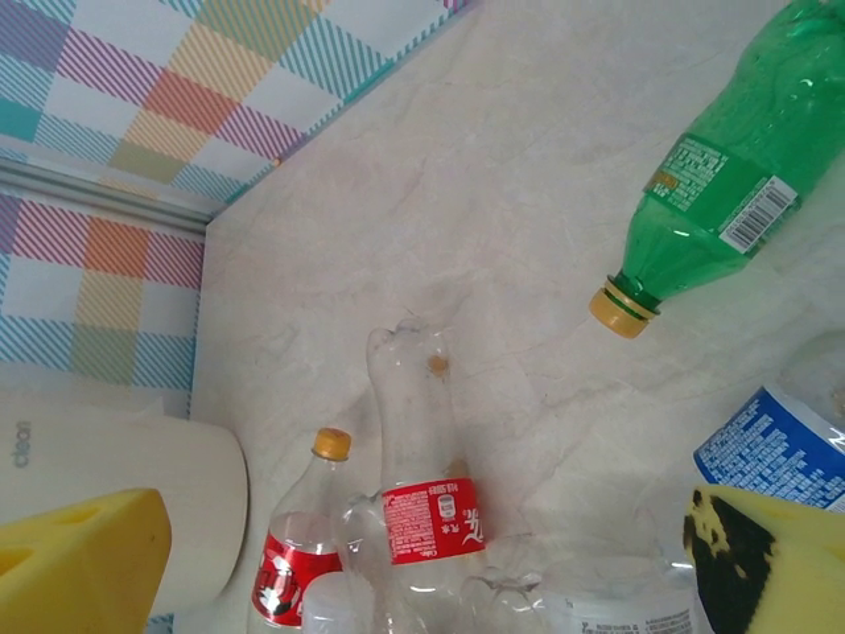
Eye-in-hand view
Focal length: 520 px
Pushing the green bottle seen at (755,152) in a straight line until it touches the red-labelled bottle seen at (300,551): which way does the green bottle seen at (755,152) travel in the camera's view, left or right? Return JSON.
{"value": "left"}
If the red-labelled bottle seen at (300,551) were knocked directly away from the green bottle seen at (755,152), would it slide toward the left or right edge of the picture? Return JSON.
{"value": "left"}
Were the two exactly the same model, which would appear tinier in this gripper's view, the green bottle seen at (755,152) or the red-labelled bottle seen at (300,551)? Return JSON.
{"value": "the red-labelled bottle"}
